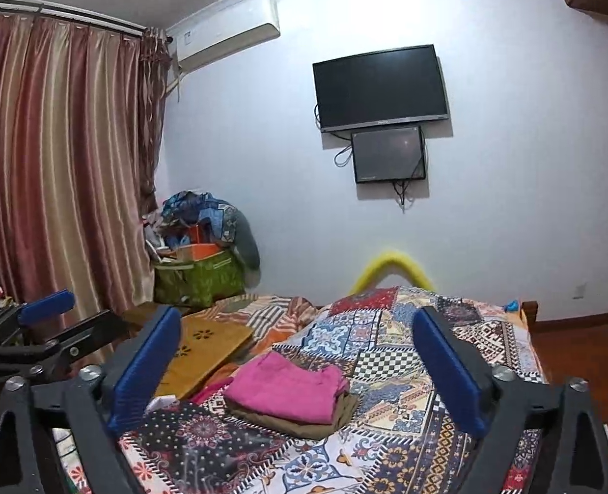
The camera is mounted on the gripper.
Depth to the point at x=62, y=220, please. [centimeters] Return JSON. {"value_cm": 131}
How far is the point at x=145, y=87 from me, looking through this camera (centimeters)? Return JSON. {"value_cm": 184}
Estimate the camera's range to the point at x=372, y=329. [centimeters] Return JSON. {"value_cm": 84}
